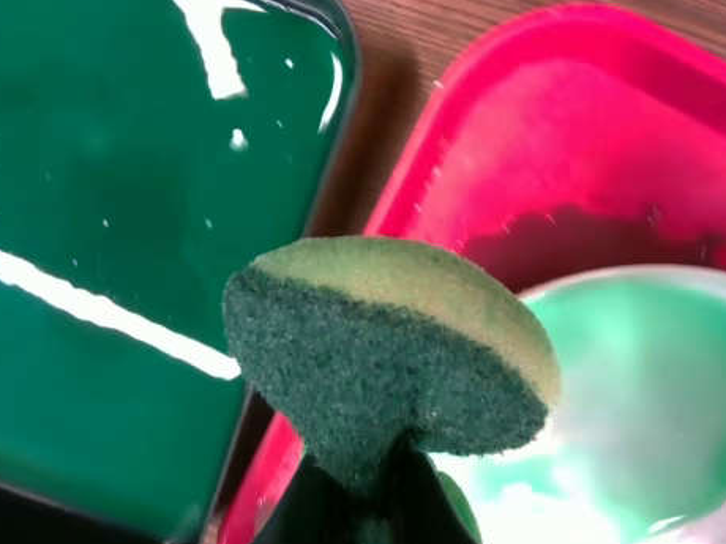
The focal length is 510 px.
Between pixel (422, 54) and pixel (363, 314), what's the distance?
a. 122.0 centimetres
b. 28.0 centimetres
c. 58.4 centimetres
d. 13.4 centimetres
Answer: d
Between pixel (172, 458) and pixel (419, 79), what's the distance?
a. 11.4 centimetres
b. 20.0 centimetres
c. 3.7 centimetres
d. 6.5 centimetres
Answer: b
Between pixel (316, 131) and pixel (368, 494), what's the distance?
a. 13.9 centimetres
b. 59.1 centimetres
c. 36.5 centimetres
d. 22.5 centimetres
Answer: a
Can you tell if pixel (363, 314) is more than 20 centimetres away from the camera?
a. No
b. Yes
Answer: a
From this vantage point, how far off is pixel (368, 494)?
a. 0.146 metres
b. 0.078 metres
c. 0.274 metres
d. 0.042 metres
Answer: b
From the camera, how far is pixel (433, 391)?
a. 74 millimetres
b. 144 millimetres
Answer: a
